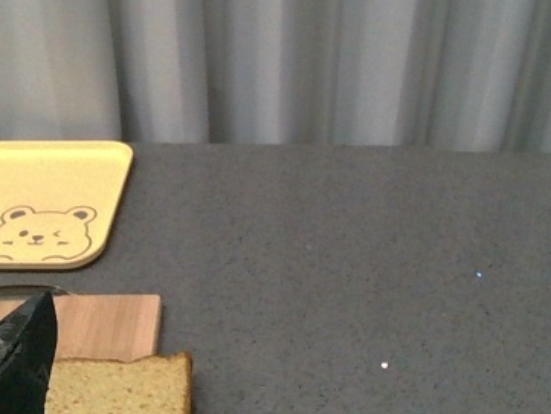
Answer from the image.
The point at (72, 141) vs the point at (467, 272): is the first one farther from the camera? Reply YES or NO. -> YES
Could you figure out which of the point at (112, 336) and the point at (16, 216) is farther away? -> point at (16, 216)
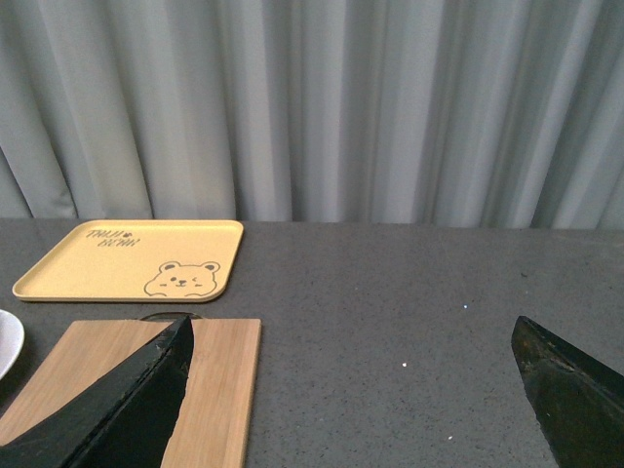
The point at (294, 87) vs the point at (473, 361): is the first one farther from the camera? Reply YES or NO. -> YES
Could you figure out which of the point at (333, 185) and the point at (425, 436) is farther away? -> point at (333, 185)
